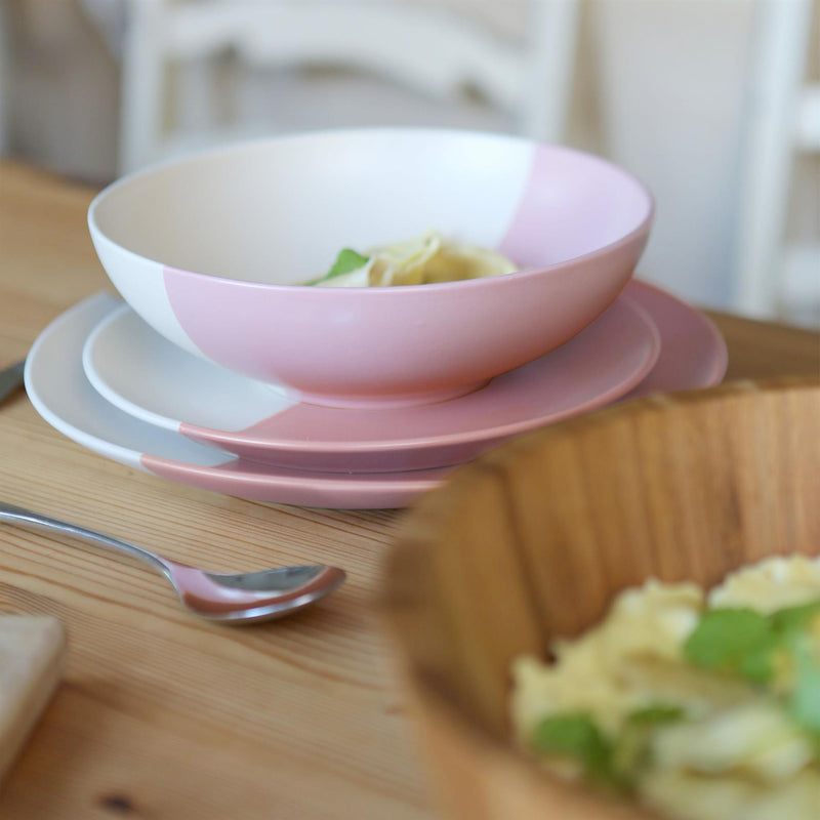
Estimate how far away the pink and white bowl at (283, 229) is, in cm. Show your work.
Opposite edges: (94, 250), (645, 250)
Physical size: about 36.8 cm
Size in the image = 645 - 94 = 551 px
Focal length: about 1040 px
Distance from the camera = focal length * physical size / size in the image = 1040 * 36.8 / 551 = 69.5 cm
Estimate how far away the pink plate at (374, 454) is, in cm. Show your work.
Opposite edges: (26, 397), (723, 379)
Physical size: about 38.0 cm
Size in the image = sqrt((723 - 26)^2 + (397 - 379)^2) = 697 px
Distance from the camera = focal length * physical size / size in the image = 1040 * 38.0 / 697 = 56.7 cm
